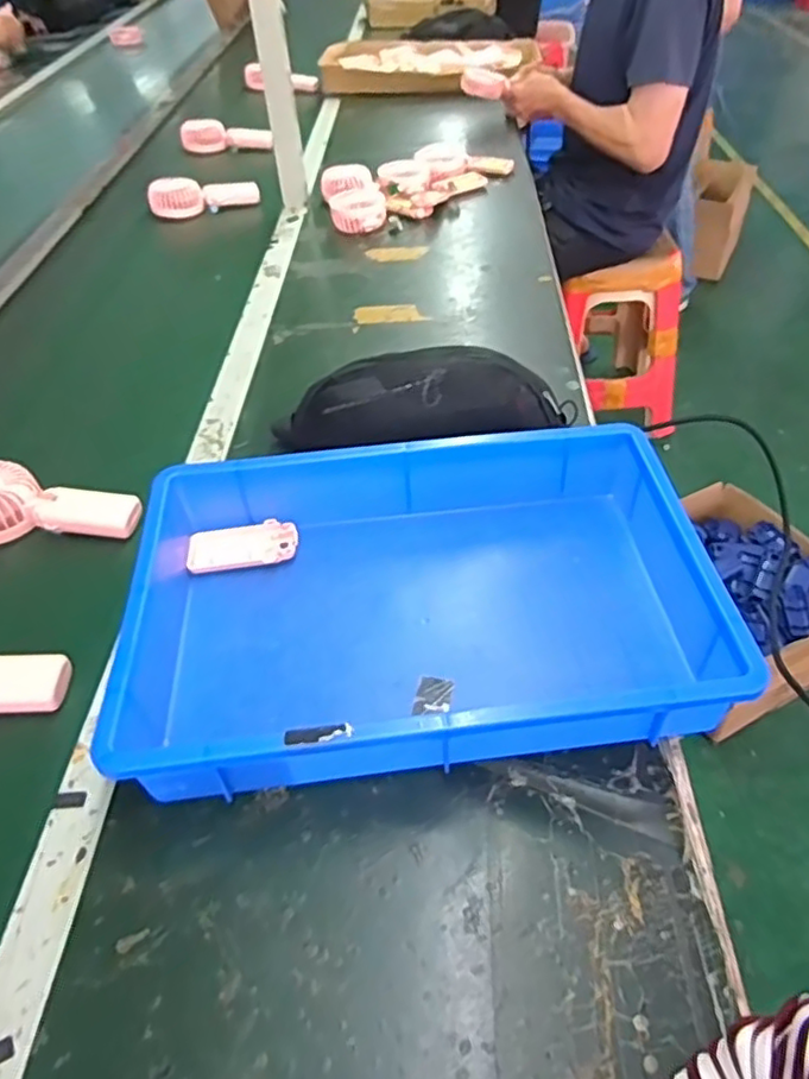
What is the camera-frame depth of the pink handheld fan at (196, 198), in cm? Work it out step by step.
Edges: (146, 198), (261, 198)
Real size across the line of sight ≈ 19.8 cm
Size in the image = 261 - 146 = 115 px
Focal length ≈ 720 px
Distance = focal length * real size / size in the image = 720 * 19.8 / 115 = 124.0 cm
